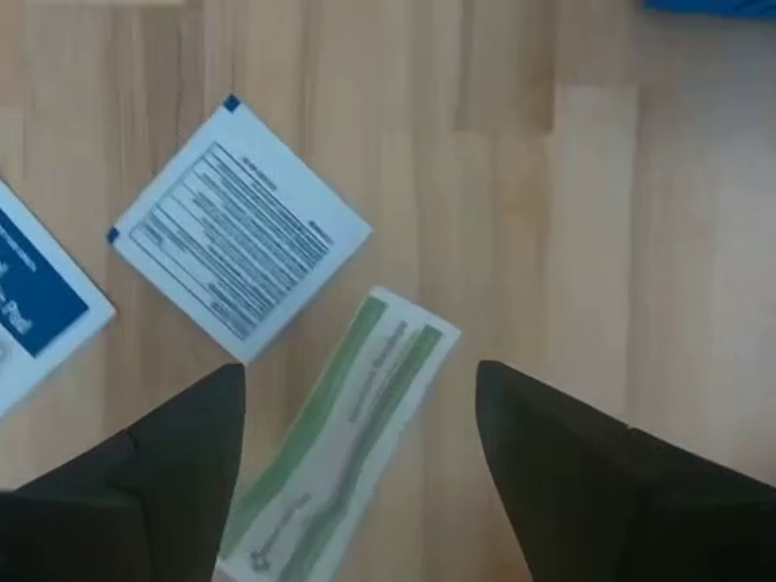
1. In a mirror-image copy of this photo, is the white square packet seen at [240, 243] to the left or right of the blue-printed packet seen at [7, 277]?
Left
2. In the horizontal range covered by the blue-printed packet seen at [7, 277] and the pale greenish strip, is the pale greenish strip at the right or left end?
Right
